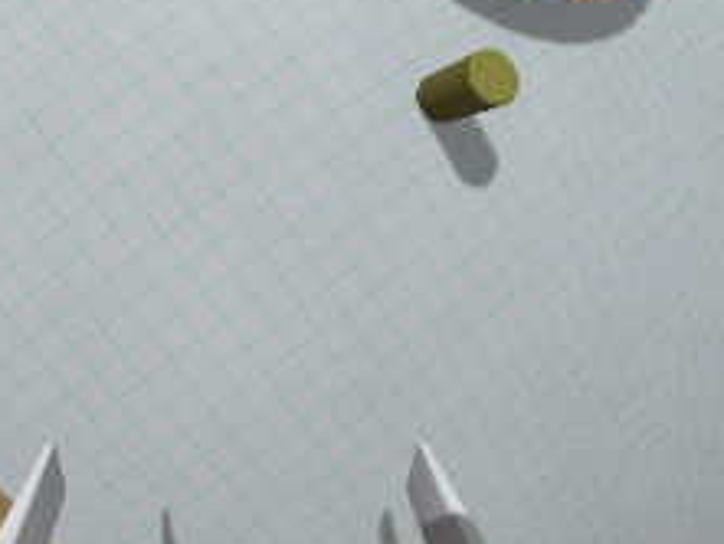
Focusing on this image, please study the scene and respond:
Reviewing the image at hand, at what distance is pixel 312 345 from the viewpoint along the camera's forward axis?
0.635 ft

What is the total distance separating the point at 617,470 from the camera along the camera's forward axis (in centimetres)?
24.7

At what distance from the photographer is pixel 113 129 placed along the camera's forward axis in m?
0.166

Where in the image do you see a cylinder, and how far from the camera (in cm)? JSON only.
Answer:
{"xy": [470, 86], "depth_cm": 16.3}

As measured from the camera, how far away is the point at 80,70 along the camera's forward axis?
0.161 metres

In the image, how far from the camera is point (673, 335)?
249 mm

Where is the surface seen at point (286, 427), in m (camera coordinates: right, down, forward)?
(-0.025, 0.054, 0.193)

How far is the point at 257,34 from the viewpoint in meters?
0.178

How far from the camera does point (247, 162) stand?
0.181 m

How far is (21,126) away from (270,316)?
0.104 metres

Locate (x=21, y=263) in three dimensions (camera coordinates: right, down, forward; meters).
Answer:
(-0.107, -0.005, 0.160)

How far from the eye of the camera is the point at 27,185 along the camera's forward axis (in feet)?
0.521
